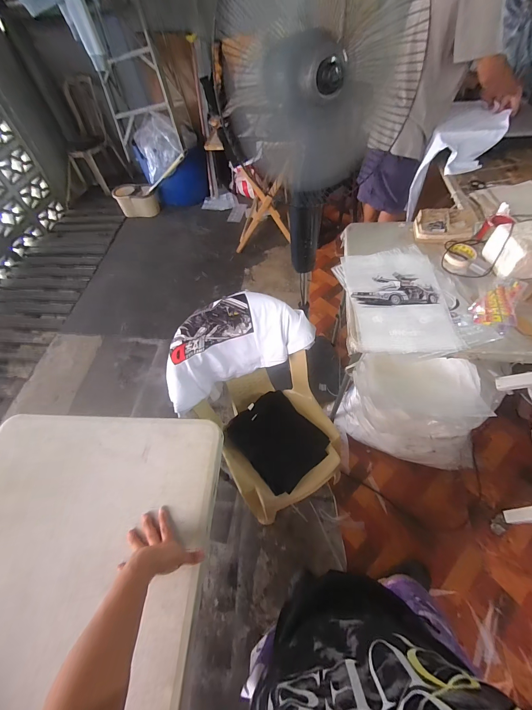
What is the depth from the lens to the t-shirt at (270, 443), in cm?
97.0
